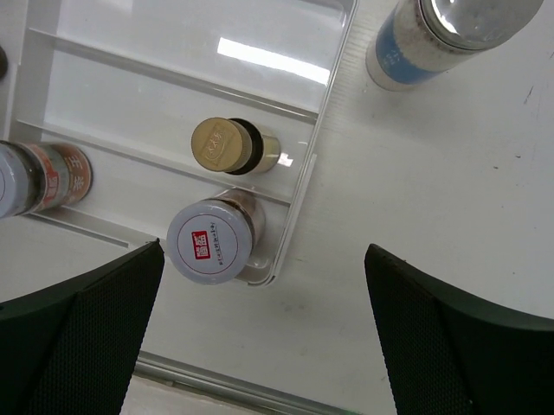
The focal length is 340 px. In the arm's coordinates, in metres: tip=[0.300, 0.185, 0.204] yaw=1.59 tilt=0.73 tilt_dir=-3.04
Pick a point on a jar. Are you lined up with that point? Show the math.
Jar: pixel (214, 233)
Going straight down, the gripper lands at: (285, 198)
Error right in the picture ≈ -0.045 m
Error up in the picture ≈ -0.014 m
Picture right, in the arm's axes = (cos(yaw), sin(yaw)) = (cos(1.59), sin(1.59)) = (-0.019, 1.000)
Picture up, in the arm's axes = (-sin(yaw), cos(yaw)) = (-1.000, -0.019)
Move = error right × picture right + error up × picture up = -0.045 × (-0.019, 1.000) + (-0.014) × (-1.000, -0.019) = (0.015, -0.045) m
Goal = tip + move = (0.300, 0.185) + (0.015, -0.045) = (0.315, 0.140) m
Distance to move = √(0.015² + (-0.045)²) = 0.047 m
Lined up (within 0.02 m)? 0.047 ≥ 0.02, so no
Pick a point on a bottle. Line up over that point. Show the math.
Bottle: pixel (428, 36)
Going straight down, the gripper lands at: (285, 198)
Error right in the picture ≈ 0.083 m
Error up in the picture ≈ 0.106 m
Picture right, in the arm's axes = (cos(yaw), sin(yaw)) = (cos(1.59), sin(1.59)) = (-0.019, 1.000)
Picture up, in the arm's axes = (-sin(yaw), cos(yaw)) = (-1.000, -0.019)
Move = error right × picture right + error up × picture up = 0.083 × (-0.019, 1.000) + 0.106 × (-1.000, -0.019) = (-0.108, 0.081) m
Goal = tip + move = (0.300, 0.185) + (-0.108, 0.081) = (0.192, 0.266) m
Distance to move = √((-0.108)² + 0.081²) = 0.135 m
Lined up to begin with (within 0.02 m)? 0.135 ≥ 0.02, so no
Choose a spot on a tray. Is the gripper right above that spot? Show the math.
Tray: pixel (119, 77)
Going straight down, the gripper lands at: (285, 198)
Error right in the picture ≈ -0.160 m
Error up in the picture ≈ 0.114 m
Picture right, in the arm's axes = (cos(yaw), sin(yaw)) = (cos(1.59), sin(1.59)) = (-0.019, 1.000)
Picture up, in the arm's axes = (-sin(yaw), cos(yaw)) = (-1.000, -0.019)
Move = error right × picture right + error up × picture up = -0.160 × (-0.019, 1.000) + 0.114 × (-1.000, -0.019) = (-0.111, -0.162) m
Goal = tip + move = (0.300, 0.185) + (-0.111, -0.162) = (0.189, 0.023) m
Distance to move = √((-0.111)² + (-0.162)²) = 0.196 m
Lined up (within 0.02 m)? 0.196 ≥ 0.02, so no
